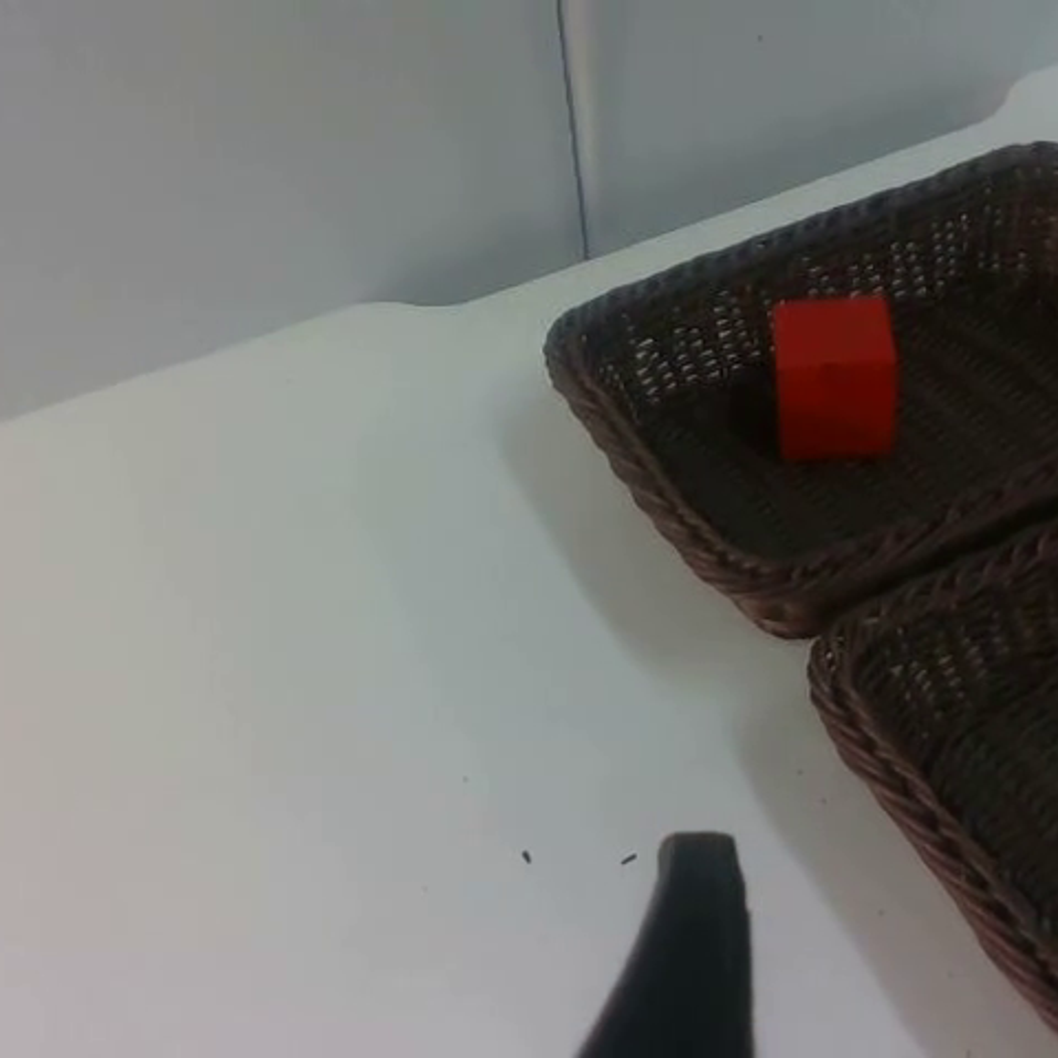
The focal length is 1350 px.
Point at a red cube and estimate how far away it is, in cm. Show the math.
Pixel: (836, 375)
Opposite edges: (832, 299), (841, 457)
Span in pixels = √((841 − 832)² + (457 − 299)²) = 158 px
Real span ≈ 6.8 cm
Distance = focal length × real span / span in pixels = 1350 × 6.8 / 158 = 58.1 cm
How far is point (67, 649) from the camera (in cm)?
57.8
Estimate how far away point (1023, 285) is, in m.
0.660
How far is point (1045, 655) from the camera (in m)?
0.515
